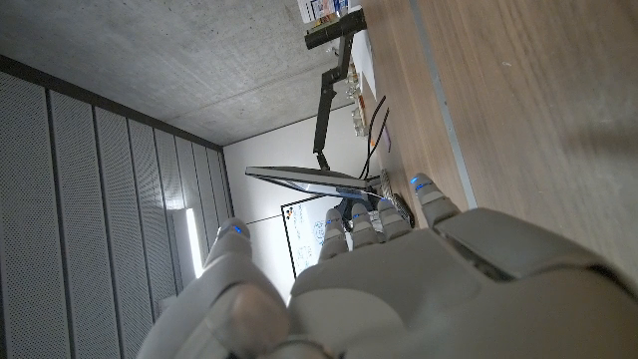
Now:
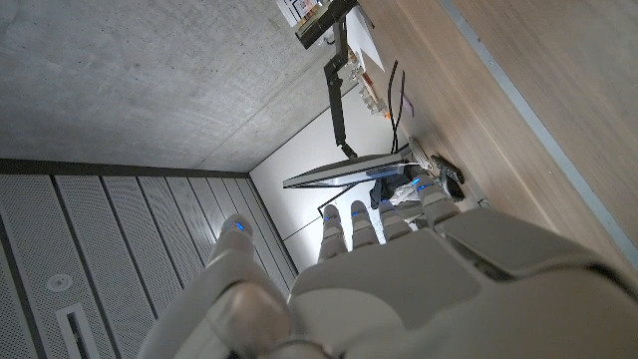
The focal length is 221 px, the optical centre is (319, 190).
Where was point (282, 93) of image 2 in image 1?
[279, 82]
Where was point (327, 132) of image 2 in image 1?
[309, 136]
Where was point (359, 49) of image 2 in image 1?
[361, 71]
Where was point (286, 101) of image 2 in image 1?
[281, 92]
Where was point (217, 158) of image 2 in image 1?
[193, 120]
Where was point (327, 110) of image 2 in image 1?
[316, 116]
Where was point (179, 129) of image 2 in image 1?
[159, 74]
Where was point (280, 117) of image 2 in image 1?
[271, 104]
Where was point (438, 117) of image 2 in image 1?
[404, 160]
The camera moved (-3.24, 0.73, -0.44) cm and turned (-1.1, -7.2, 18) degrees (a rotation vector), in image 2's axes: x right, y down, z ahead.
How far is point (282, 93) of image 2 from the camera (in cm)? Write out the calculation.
Same point in image 1: (279, 82)
Lens distortion: small, but non-square pixels can throw off triangulation
Depth ≈ 174.3 cm
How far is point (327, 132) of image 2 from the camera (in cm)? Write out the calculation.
Same point in image 1: (309, 136)
Lens distortion: small
With the camera's turn undone = (309, 136) rotated by (1.1, 7.2, -18) degrees = (319, 133)
Shift in x = 319 - 327 = -8 px, too small to triangulate
Depth ≈ 242.0 cm
